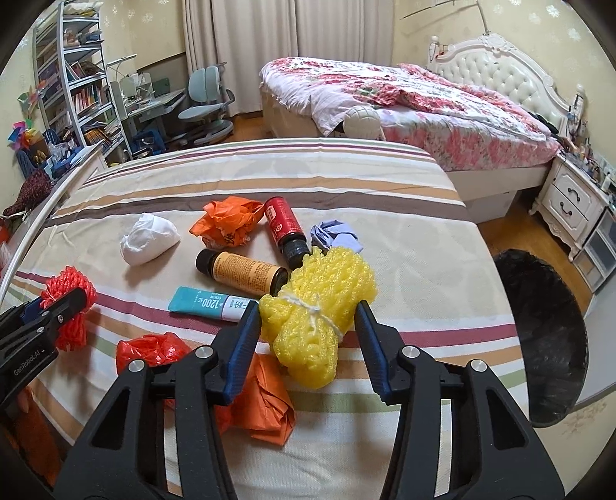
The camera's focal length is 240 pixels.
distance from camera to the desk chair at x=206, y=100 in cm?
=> 191.5 centimetres
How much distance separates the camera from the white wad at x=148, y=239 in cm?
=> 17.0 centimetres
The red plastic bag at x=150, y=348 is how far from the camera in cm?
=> 10.3 centimetres
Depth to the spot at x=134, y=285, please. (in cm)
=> 17.4 centimetres
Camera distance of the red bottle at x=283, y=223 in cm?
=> 18.7 centimetres
